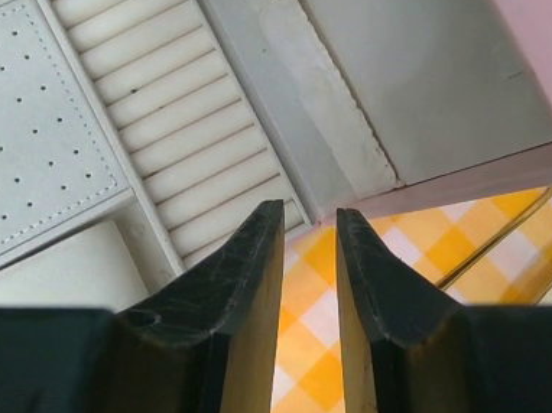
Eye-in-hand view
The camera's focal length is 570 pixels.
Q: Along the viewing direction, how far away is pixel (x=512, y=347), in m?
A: Roughly 0.03 m.
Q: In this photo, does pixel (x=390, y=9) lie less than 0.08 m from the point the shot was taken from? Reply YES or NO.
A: NO.
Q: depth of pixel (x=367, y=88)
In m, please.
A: Roughly 0.20 m.
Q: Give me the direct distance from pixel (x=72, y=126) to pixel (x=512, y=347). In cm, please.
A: Roughly 25 cm.
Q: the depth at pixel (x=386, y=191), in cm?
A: Roughly 22 cm.
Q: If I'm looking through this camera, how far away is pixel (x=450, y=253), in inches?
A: Roughly 13 in.
